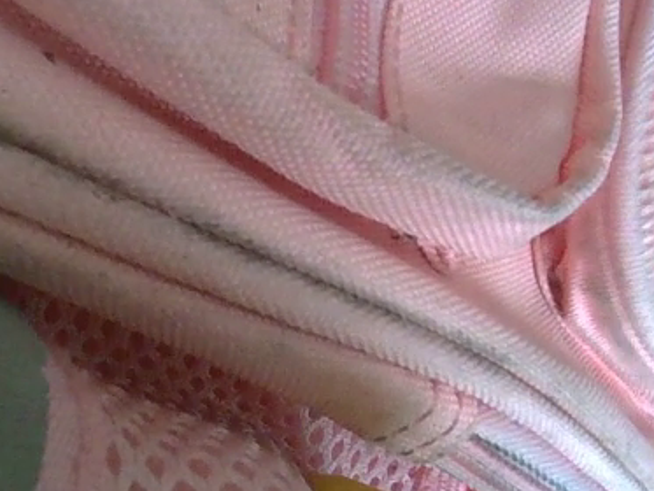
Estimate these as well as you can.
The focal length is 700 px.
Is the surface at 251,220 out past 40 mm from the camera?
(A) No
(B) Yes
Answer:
(B)
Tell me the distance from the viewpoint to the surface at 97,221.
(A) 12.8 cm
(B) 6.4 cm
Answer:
(B)
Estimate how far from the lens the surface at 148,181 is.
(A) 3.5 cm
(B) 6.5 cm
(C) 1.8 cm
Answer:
(B)
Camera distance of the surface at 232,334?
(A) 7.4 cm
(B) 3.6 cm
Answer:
(A)
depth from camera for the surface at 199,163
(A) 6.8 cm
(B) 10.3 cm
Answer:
(A)
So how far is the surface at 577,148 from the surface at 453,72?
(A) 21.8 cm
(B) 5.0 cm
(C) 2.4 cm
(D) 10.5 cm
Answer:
(C)
